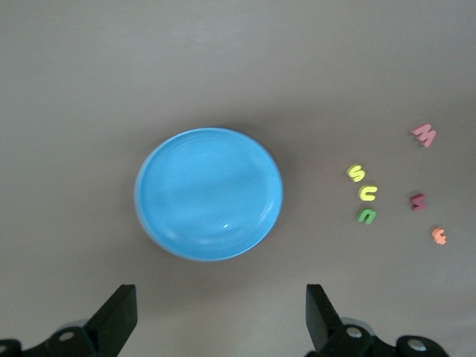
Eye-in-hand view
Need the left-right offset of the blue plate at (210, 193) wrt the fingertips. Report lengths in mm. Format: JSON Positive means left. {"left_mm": 33}
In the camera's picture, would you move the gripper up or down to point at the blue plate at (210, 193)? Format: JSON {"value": "up"}
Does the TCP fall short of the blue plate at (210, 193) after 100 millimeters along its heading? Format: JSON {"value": true}
